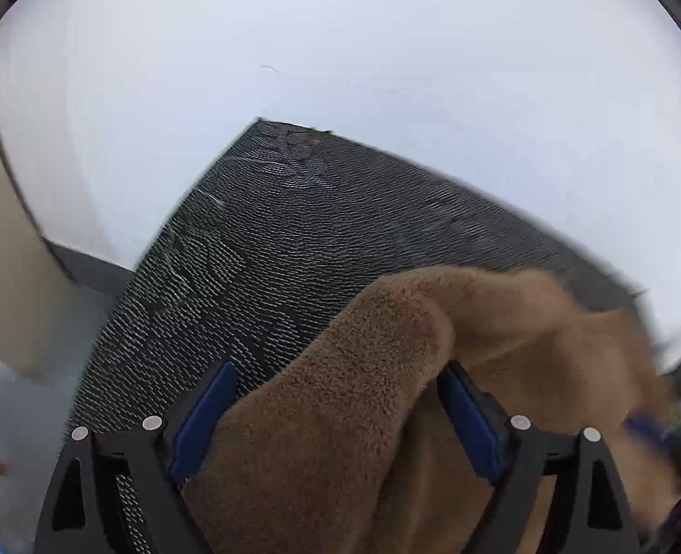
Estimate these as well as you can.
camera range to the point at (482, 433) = 6.9 cm.
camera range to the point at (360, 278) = 18.9 cm.
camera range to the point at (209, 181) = 20.1 cm.
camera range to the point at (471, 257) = 22.6 cm.
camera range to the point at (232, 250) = 17.4 cm.
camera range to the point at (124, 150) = 30.4 cm.
